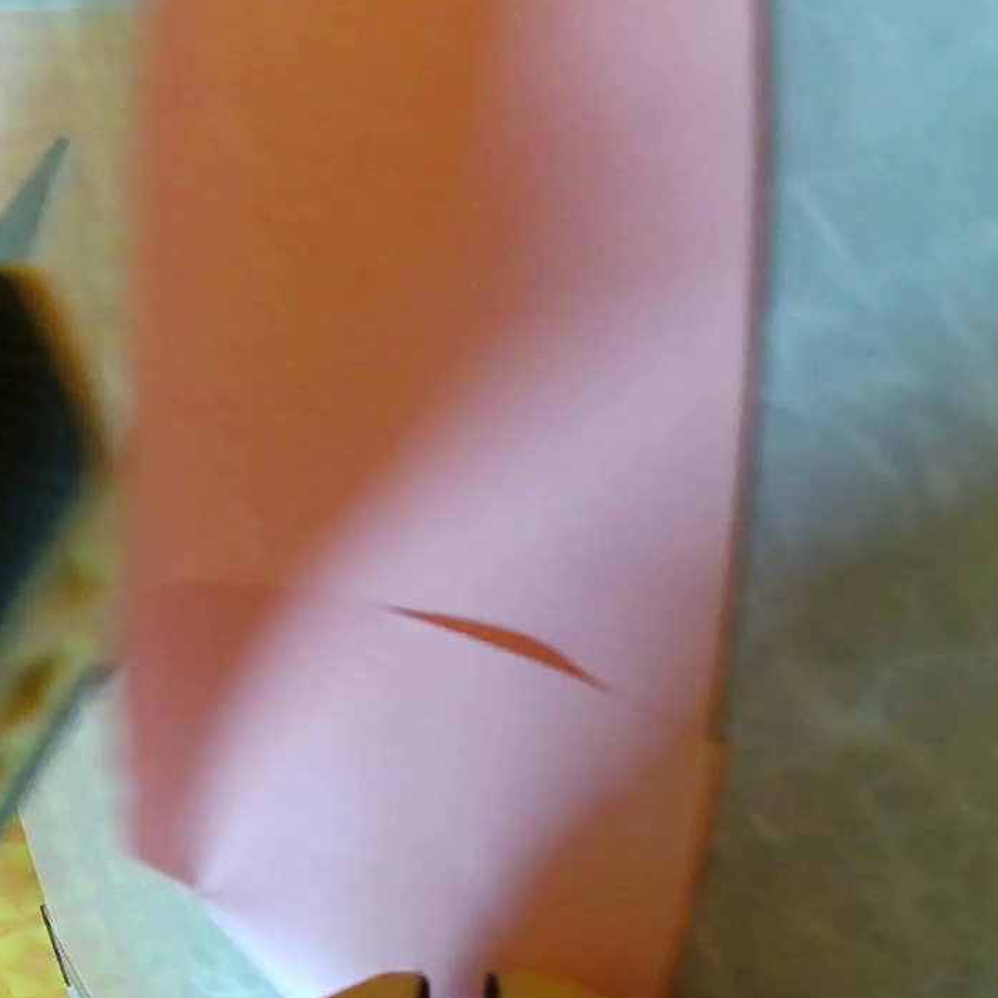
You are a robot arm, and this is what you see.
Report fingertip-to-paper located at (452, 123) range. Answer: The gap between the jaw tips and the paper located at (452, 123) is about 86 mm.
